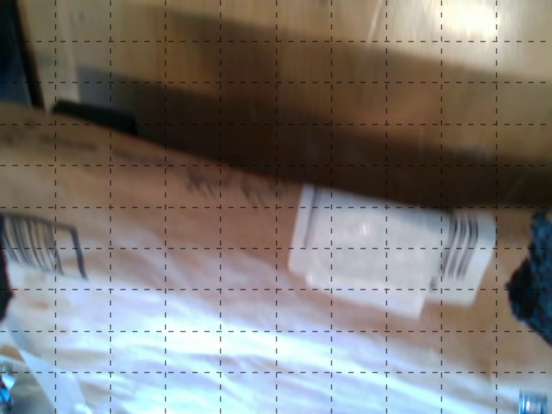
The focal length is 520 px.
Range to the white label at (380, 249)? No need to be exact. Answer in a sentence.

The picture puts the white label at (380, 249) at a depth of 8 inches.

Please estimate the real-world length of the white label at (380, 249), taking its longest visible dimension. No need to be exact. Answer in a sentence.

The maximum extent of the white label at (380, 249) is roughly 3 inches.

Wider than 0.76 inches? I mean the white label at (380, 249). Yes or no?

Yes

